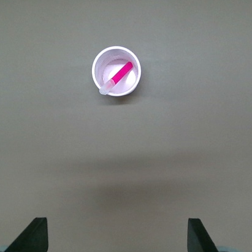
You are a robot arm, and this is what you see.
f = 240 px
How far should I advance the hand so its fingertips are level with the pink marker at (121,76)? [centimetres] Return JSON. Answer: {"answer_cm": 30.9}
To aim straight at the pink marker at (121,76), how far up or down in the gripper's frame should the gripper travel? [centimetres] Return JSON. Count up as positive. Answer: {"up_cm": 14.7}
